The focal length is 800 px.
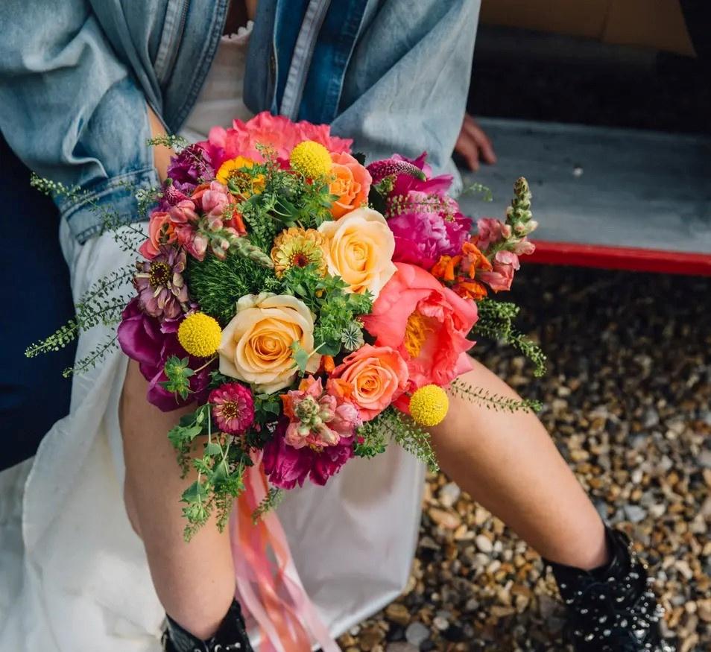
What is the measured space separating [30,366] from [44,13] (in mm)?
519

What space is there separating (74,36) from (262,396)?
749mm

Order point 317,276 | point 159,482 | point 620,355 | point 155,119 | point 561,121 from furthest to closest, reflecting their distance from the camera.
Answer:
point 561,121 > point 620,355 > point 155,119 > point 159,482 > point 317,276

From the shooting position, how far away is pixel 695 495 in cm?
161

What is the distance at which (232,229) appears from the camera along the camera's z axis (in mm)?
792

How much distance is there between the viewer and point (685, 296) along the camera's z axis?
1925mm

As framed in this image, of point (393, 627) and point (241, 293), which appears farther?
point (393, 627)

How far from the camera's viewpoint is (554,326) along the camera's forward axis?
1870 mm

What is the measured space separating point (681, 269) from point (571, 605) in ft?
2.08

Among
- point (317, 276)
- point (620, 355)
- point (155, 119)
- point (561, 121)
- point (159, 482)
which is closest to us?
point (317, 276)

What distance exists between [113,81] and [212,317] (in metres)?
0.61

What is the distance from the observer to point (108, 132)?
121 centimetres

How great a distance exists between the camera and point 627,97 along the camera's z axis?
221 centimetres

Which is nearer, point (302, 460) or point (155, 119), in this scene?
point (302, 460)

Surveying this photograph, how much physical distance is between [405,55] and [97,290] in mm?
570

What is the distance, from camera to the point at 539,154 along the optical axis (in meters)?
1.68

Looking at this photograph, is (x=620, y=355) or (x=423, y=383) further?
(x=620, y=355)

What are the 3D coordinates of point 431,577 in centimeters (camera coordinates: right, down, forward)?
(14, 47, 150)

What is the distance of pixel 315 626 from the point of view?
1.37m

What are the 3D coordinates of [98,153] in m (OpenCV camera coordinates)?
(-0.39, -0.26, 1.21)

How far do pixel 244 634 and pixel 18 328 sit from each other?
56 cm

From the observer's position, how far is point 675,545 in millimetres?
1540

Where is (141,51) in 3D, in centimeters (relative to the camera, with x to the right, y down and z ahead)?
(-32, -42, 121)
